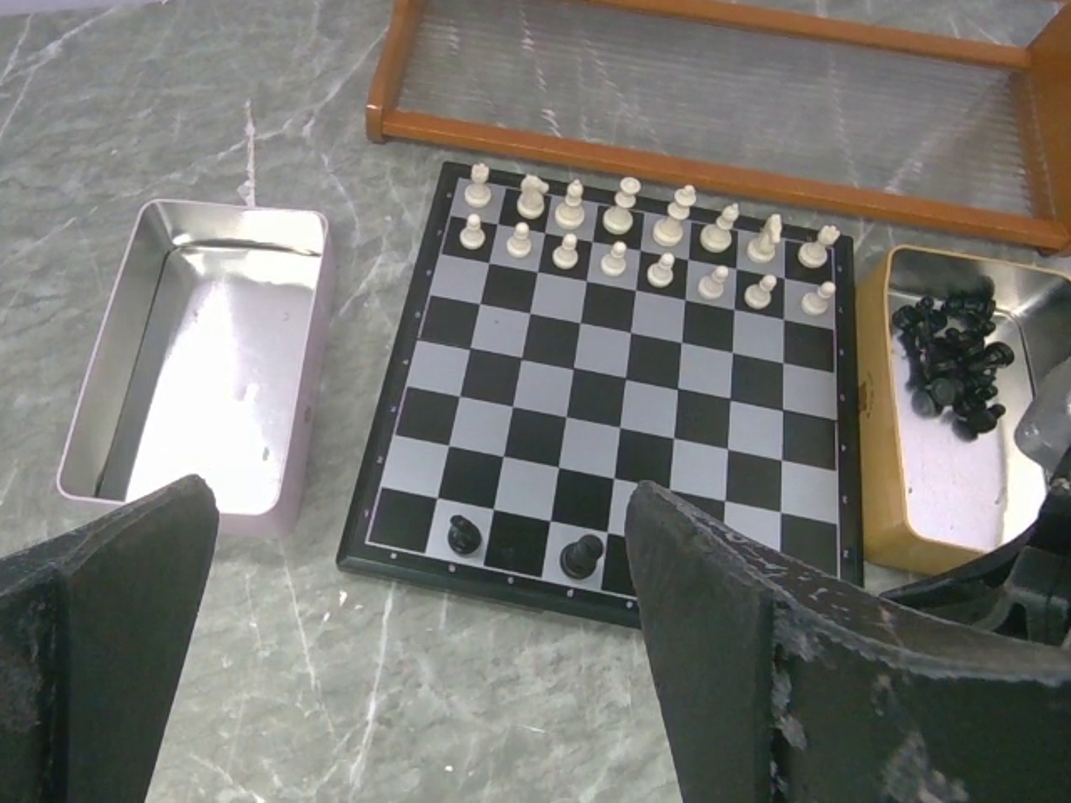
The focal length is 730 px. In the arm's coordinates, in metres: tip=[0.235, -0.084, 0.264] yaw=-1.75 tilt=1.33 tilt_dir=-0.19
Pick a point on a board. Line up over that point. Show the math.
Board: at (584, 383)
Going straight down, the gripper lands at: (416, 648)
Offset right in the picture: about 0.096 m
Offset up in the picture: about 0.149 m
Picture right, in the arm's axes = (cos(yaw), sin(yaw)) = (cos(-1.75), sin(-1.75)) = (-0.178, -0.984)
Picture up, in the arm's axes = (-sin(yaw), cos(yaw)) = (0.984, -0.178)
Move = offset right * picture right + offset up * picture up = 0.096 * (-0.178, -0.984) + 0.149 * (0.984, -0.178) = (0.130, -0.121) m
Goal = tip + move = (0.235, -0.084) + (0.130, -0.121) = (0.365, -0.205) m
Length of the move = sqrt(0.130^2 + (-0.121)^2) = 0.178 m
Lined up before the move (within 0.02 m)? 0.178 >= 0.02, so no
